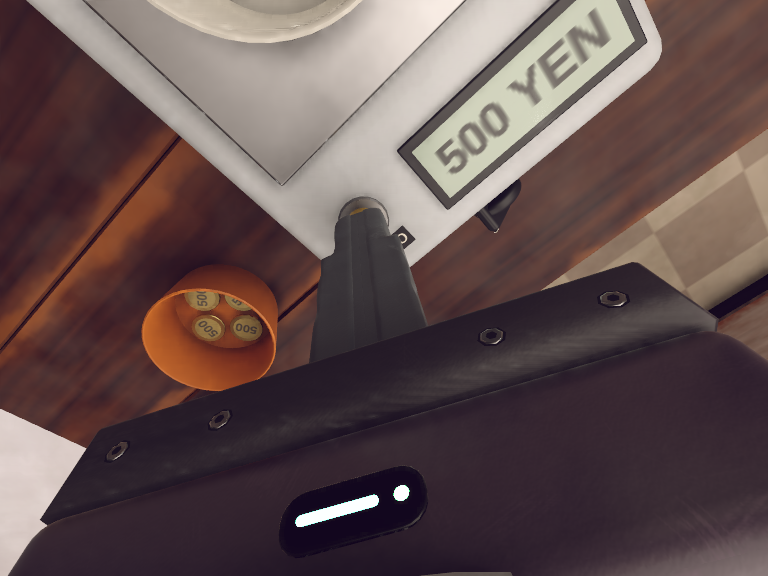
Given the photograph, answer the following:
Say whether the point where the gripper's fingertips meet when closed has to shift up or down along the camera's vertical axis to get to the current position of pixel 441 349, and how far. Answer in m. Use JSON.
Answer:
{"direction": "down", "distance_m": 0.034}

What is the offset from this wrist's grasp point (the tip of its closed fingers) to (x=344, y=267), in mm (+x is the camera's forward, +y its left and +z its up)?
(-50, 5, -17)

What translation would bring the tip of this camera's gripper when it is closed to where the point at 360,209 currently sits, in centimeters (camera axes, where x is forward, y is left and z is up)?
(1.2, 0.3, 1.4)

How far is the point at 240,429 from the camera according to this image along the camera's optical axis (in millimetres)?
69

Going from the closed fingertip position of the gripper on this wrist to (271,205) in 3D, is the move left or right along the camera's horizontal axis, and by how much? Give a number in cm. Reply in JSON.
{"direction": "left", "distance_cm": 4.7}

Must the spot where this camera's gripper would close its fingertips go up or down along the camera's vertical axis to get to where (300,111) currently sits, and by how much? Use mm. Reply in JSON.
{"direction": "up", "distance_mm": 52}

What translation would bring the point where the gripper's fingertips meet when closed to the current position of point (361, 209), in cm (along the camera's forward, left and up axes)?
(1.2, 0.3, 1.4)

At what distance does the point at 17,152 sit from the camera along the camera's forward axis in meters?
0.256

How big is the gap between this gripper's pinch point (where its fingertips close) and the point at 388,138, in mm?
47

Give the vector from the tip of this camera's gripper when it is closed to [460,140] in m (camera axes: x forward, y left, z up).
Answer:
(0.004, -0.044, 0.045)

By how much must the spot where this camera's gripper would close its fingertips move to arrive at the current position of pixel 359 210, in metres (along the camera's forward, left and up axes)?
(0.011, 0.003, 0.014)

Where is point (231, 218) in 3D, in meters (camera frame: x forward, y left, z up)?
(0.288, 0.108, 0.049)

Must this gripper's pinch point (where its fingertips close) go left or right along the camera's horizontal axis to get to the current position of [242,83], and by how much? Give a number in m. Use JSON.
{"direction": "left", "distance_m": 0.050}

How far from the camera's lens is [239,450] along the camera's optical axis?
6.5cm

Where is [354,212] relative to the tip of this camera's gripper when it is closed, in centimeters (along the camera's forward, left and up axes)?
(1.1, 0.6, 1.3)

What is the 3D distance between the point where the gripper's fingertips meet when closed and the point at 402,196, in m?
0.034

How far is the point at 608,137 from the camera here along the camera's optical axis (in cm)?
28.1
